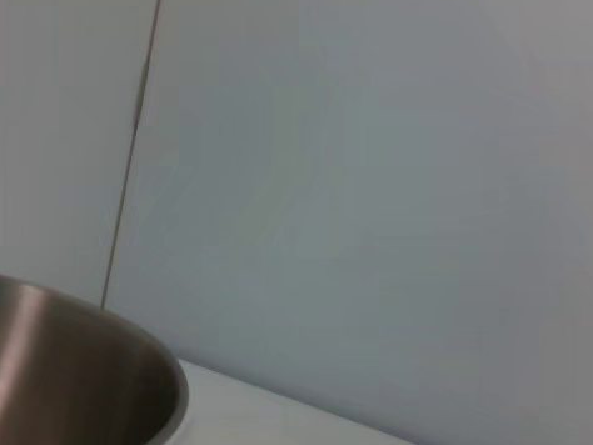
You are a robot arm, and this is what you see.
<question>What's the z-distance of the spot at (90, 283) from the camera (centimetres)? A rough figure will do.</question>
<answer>about 61 centimeters</answer>
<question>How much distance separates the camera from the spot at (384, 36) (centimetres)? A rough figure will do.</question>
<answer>about 50 centimeters</answer>
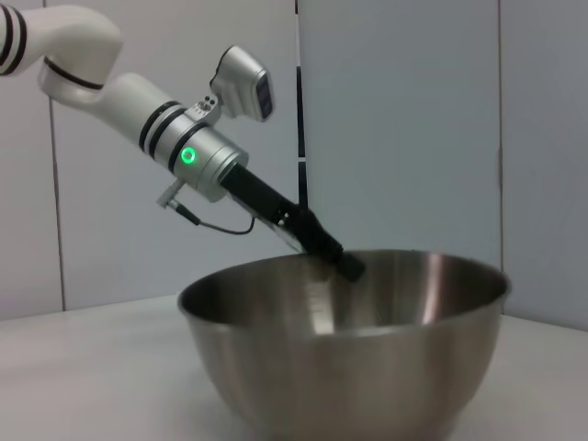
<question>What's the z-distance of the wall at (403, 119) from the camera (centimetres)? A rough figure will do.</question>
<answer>about 81 centimeters</answer>
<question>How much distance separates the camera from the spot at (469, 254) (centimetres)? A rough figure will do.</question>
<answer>about 74 centimeters</answer>
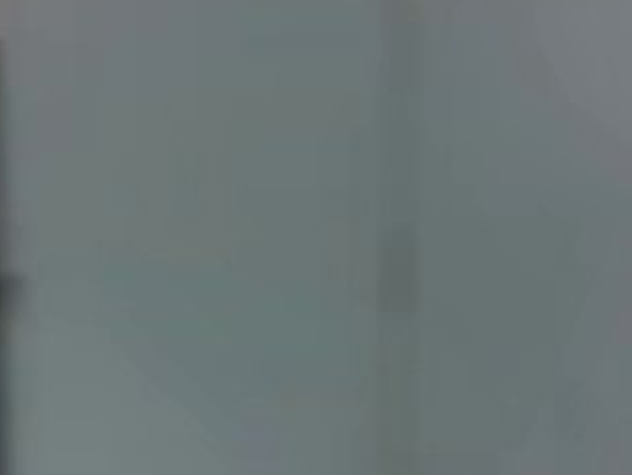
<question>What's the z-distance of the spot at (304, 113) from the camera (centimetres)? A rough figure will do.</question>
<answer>about 79 centimeters</answer>
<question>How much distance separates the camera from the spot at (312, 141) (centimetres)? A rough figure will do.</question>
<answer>about 78 centimeters</answer>
